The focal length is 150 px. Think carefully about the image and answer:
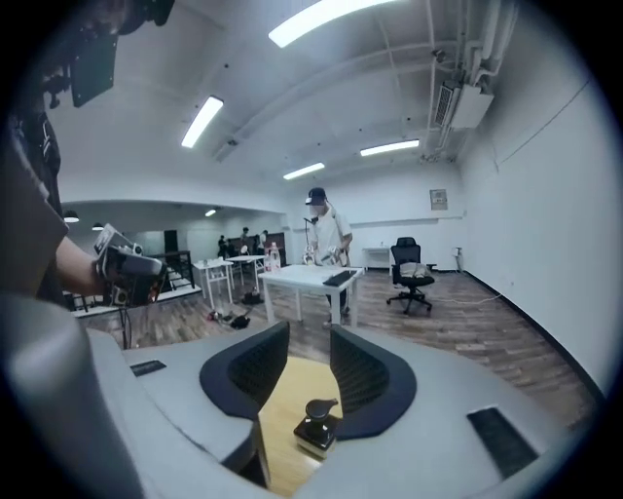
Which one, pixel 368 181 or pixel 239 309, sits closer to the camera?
pixel 239 309

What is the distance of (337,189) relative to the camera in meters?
4.996

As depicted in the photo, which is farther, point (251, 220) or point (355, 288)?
point (251, 220)

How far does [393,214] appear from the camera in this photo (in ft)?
13.421

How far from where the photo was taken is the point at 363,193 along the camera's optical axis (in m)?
4.512

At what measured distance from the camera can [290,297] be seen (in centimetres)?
296.2

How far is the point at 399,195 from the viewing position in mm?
3927

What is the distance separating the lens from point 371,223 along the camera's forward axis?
4508 millimetres

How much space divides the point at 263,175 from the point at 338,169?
2673 mm

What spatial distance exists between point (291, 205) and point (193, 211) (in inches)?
209.32

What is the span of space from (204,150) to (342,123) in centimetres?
365.9

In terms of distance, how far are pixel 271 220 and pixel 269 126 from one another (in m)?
4.068

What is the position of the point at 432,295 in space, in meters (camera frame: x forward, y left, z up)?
(2.238, -2.321, -0.911)

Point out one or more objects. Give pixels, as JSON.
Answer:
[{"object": "bottle", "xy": [316, 425]}]

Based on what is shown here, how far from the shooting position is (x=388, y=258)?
433.6 cm

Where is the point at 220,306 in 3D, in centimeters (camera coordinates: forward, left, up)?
(249.9, 171.6, -114.2)

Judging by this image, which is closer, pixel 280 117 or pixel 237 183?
pixel 280 117

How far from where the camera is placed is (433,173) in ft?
10.756
